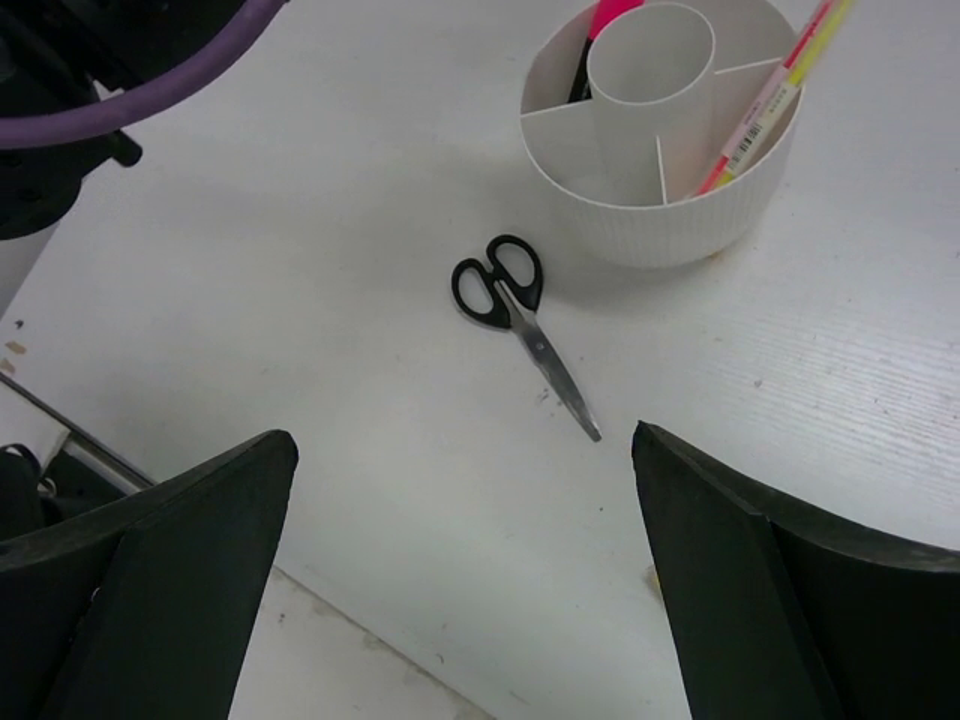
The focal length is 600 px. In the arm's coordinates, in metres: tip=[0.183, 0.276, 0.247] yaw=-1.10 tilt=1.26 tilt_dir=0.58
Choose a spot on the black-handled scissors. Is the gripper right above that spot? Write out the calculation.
Black-handled scissors: at (518, 318)
Spot straight below the gripper: (599, 525)
Offset right in the image: about -0.042 m
Offset up in the image: about 0.135 m
Image right, in the arm's axes = (cos(yaw), sin(yaw)) = (cos(-1.10), sin(-1.10)) = (0.454, -0.891)
Image up, in the arm's axes = (-sin(yaw), cos(yaw)) = (0.891, 0.454)
Move = offset right * image right + offset up * image up = -0.042 * (0.454, -0.891) + 0.135 * (0.891, 0.454) = (0.101, 0.099) m
Goal = tip + move = (0.183, 0.276) + (0.101, 0.099) = (0.284, 0.375) m
Length of the move = sqrt(0.101^2 + 0.099^2) = 0.141 m
Lined up (within 0.02 m)? 0.141 >= 0.02, so no
